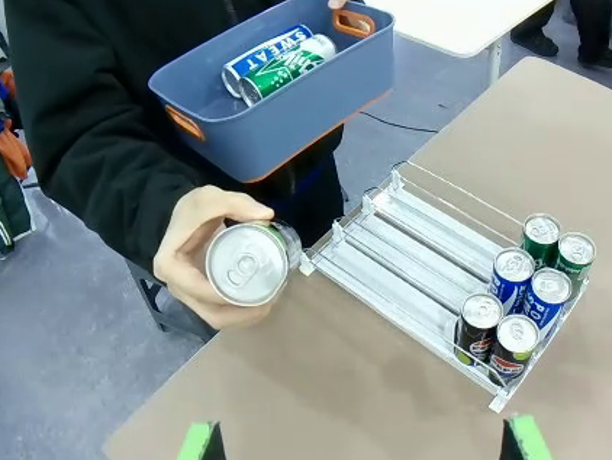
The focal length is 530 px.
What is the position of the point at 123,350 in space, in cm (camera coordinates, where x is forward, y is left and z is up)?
(180.6, 67.5, -42.8)

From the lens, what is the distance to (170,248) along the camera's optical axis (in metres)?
0.45

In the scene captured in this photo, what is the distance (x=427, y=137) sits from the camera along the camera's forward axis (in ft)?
7.42

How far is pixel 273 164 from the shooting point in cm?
59.3

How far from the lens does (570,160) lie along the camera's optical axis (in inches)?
34.68

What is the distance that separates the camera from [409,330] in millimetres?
724

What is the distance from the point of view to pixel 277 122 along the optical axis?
56.0cm

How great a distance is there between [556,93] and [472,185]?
34.5 cm

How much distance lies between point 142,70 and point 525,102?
751 mm

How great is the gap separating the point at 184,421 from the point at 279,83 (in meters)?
0.48

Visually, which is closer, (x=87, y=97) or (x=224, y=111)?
(x=87, y=97)

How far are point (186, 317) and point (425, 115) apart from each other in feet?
4.58

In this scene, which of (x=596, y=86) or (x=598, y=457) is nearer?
(x=598, y=457)

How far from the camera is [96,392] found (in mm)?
1716

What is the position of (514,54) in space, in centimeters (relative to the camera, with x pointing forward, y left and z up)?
(258.0, -110.6, 97.6)

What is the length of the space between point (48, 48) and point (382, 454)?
676mm

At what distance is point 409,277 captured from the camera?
778 mm

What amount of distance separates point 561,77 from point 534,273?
65.5 cm

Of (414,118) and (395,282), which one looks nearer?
(395,282)

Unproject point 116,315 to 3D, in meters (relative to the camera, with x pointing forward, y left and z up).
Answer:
(1.905, 0.733, -0.317)

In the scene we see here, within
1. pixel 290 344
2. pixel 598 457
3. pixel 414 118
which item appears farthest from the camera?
pixel 414 118

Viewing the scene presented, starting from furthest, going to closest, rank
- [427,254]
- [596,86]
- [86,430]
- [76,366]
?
[76,366], [86,430], [596,86], [427,254]

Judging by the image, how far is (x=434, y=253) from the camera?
31.42 inches
